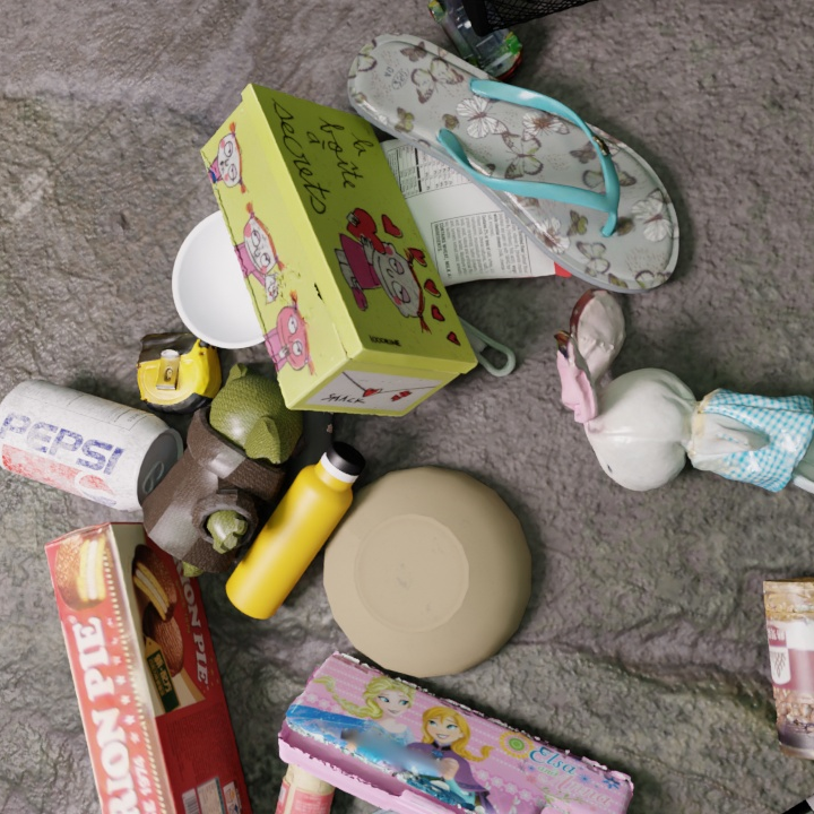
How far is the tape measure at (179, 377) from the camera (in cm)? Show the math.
Edges: (136, 372), (222, 372)
True size ≈ 6.7 cm
Size in pixels = 222 − 136 = 86 px
Focal length ≈ 1040 px
Depth = focal length × true size / size in pixels = 1040 × 6.7 / 86 = 81.0 cm
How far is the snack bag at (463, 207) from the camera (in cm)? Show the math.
Edges: (384, 141), (527, 278)
True size ≈ 14.4 cm
Size in pixels = √((527 − 384)² + (278 − 141)²) = 198 px
Depth = focal length × true size / size in pixels = 1040 × 14.4 / 198 = 75.6 cm
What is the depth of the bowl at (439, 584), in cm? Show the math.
Edges: (428, 465), (428, 676)
True size ≈ 14.9 cm
Size in pixels = 676 − 465 = 211 px
Depth = focal length × true size / size in pixels = 1040 × 14.9 / 211 = 73.4 cm
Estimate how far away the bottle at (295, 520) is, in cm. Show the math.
Edges: (353, 447), (242, 613)
True size ≈ 14.4 cm
Size in pixels = √((353 − 242)² + (613 − 447)²) = 200 px
Depth = focal length × true size / size in pixels = 1040 × 14.4 / 200 = 74.9 cm
